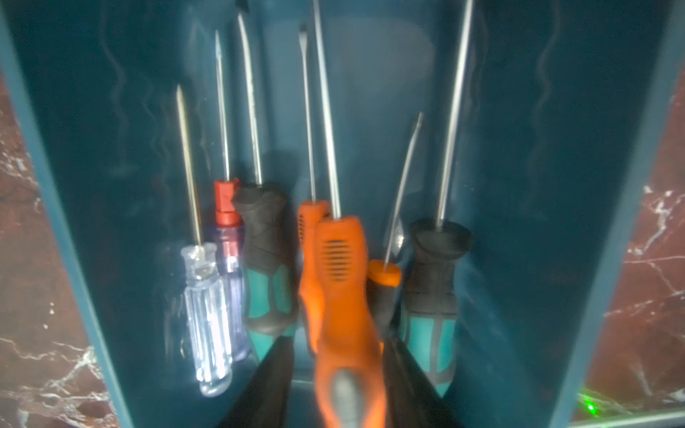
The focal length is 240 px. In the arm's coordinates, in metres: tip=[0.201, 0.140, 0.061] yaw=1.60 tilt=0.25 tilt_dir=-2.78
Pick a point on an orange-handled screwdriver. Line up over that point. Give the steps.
Orange-handled screwdriver: pixel (315, 208)
Going straight down, the gripper lands at: (338, 348)
Gap right in the image ≈ -0.015 m
Gap up in the image ≈ 0.045 m
Image right, in the arm's axes = (cos(yaw), sin(yaw)) = (cos(1.60), sin(1.60)) = (-0.029, 1.000)
Image up, in the arm's axes = (-sin(yaw), cos(yaw)) = (-1.000, -0.029)
Move = gap right × image right + gap up × image up = -0.015 × (-0.029, 1.000) + 0.045 × (-1.000, -0.029) = (-0.045, -0.016) m
New position = tip + move = (0.201, 0.140) + (-0.045, -0.016) = (0.156, 0.124) m
Length of the move = √((-0.045)² + (-0.016)²) = 0.048 m
Lined up before the move (within 0.02 m)? 0.048 ≥ 0.02, so no
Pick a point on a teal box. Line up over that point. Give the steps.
Teal box: pixel (586, 152)
Going straight down, the gripper lands at: (338, 348)
Gap right in the image ≈ 0.076 m
Gap up in the image ≈ 0.071 m
Image right, in the arm's axes = (cos(yaw), sin(yaw)) = (cos(1.60), sin(1.60)) = (-0.029, 1.000)
Image up, in the arm's axes = (-sin(yaw), cos(yaw)) = (-1.000, -0.029)
Move = gap right × image right + gap up × image up = 0.076 × (-0.029, 1.000) + 0.071 × (-1.000, -0.029) = (-0.073, 0.074) m
New position = tip + move = (0.201, 0.140) + (-0.073, 0.074) = (0.128, 0.214) m
Length of the move = √((-0.073)² + 0.074²) = 0.104 m
Lined up before the move (within 0.02 m)? 0.104 ≥ 0.02, so no
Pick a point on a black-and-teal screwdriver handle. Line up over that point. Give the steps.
Black-and-teal screwdriver handle: pixel (429, 300)
Going straight down, the gripper lands at: (338, 348)
Gap right in the image ≈ 0.042 m
Gap up in the image ≈ 0.005 m
Image right, in the arm's axes = (cos(yaw), sin(yaw)) = (cos(1.60), sin(1.60)) = (-0.029, 1.000)
Image up, in the arm's axes = (-sin(yaw), cos(yaw)) = (-1.000, -0.029)
Move = gap right × image right + gap up × image up = 0.042 × (-0.029, 1.000) + 0.005 × (-1.000, -0.029) = (-0.006, 0.042) m
New position = tip + move = (0.201, 0.140) + (-0.006, 0.042) = (0.195, 0.182) m
Length of the move = √((-0.006)² + 0.042²) = 0.042 m
Lined up before the move (within 0.02 m)? 0.042 ≥ 0.02, so no
